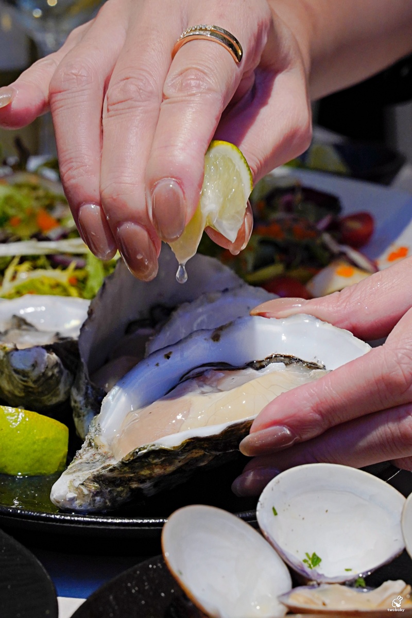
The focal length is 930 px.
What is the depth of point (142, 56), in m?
0.288
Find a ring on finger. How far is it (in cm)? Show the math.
Location: (210, 36)
Endpoints: (180, 34), (241, 45)
Size in the image = √((241 - 180)² + (45 - 34)²) = 62 px
Real size ≈ 1.9 cm
Distance = focal length × real size / size in the image = 930 × 1.9 / 62 = 28.5 cm
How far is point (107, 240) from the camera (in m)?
0.274
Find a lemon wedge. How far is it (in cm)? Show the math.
Location: (217, 200)
Endpoints: (182, 281), (238, 149)
Size in the image = √((238 - 182)² + (281 - 149)²) = 143 px
Real size ≈ 4.4 cm
Distance = focal length × real size / size in the image = 930 × 4.4 / 143 = 28.6 cm
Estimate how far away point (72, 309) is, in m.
0.392
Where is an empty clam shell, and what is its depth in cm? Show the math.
Location: (331, 520)
Endpoints: (258, 507), (401, 535)
Size in the image = √((401 - 258)² + (535 - 507)²) = 146 px
Real size ≈ 3.9 cm
Distance = focal length × real size / size in the image = 930 × 3.9 / 146 = 24.8 cm
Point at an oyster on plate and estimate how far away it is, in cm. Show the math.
Location: (189, 421)
Endpoints: (50, 495), (325, 322)
Size in the image = √((325 - 50)² + (495 - 322)²) = 325 px
Real size ≈ 10.5 cm
Distance = focal length × real size / size in the image = 930 × 10.5 / 325 = 30.0 cm
